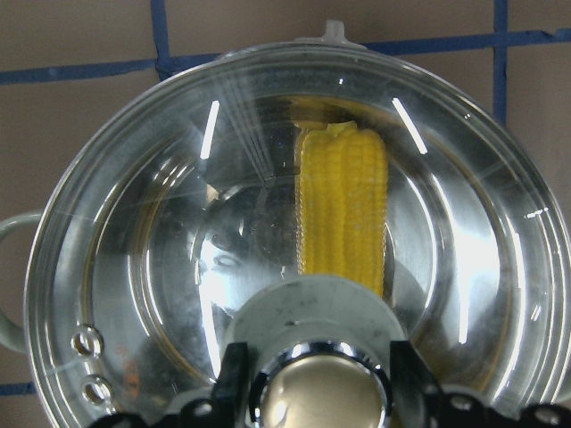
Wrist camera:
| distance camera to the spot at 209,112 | 18.6 cm |
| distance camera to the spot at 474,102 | 17.4 cm |
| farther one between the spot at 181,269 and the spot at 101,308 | The spot at 181,269 |
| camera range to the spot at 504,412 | 19.9 cm |
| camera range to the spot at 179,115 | 17.7 cm |
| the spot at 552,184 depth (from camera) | 31.0 cm |
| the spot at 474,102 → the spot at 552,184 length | 18.4 cm |
